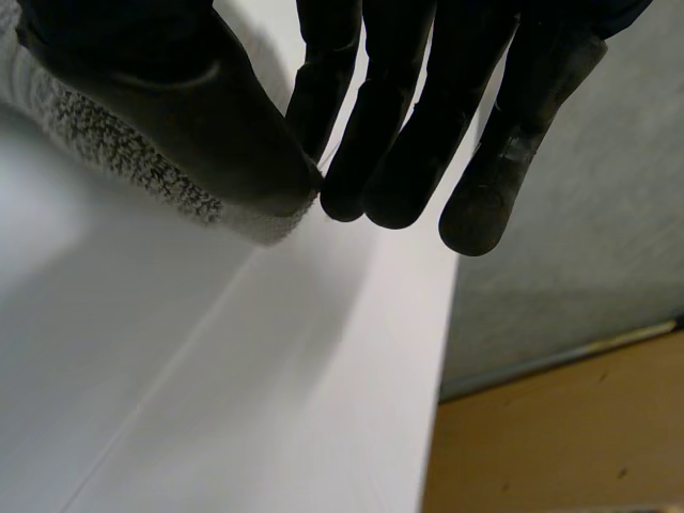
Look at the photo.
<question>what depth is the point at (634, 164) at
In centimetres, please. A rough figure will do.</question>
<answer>61 centimetres.</answer>
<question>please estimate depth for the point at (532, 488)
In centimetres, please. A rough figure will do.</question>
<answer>67 centimetres.</answer>
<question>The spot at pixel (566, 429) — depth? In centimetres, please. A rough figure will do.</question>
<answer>73 centimetres.</answer>
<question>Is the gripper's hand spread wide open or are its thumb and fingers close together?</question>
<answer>The thumb is close to the nearest fingers, so the hand is not spread wide open.</answer>
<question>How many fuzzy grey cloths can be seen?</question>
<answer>There is one fuzzy grey cloth.</answer>
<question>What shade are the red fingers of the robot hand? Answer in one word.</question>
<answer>Black</answer>
